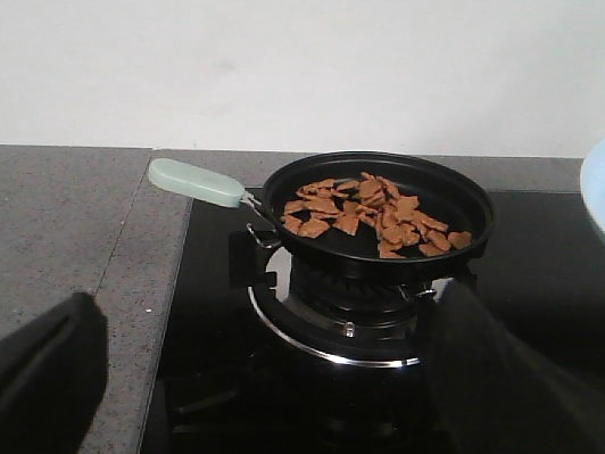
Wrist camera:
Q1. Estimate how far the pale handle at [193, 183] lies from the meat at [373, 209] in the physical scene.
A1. My estimate is 0.136 metres.

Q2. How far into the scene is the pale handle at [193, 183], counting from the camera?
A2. Its depth is about 0.362 metres.

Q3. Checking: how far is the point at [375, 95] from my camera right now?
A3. 0.656 metres or so.

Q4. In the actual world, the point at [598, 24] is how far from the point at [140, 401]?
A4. Best guess: 0.607 metres.

